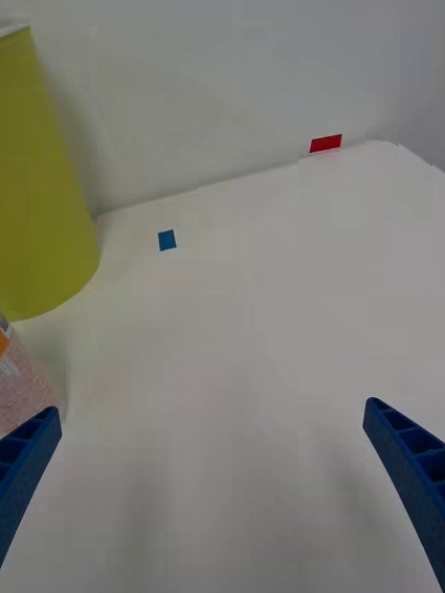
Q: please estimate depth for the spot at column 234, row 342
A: Maybe 0.345m.
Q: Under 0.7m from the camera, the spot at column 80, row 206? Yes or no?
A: Yes.
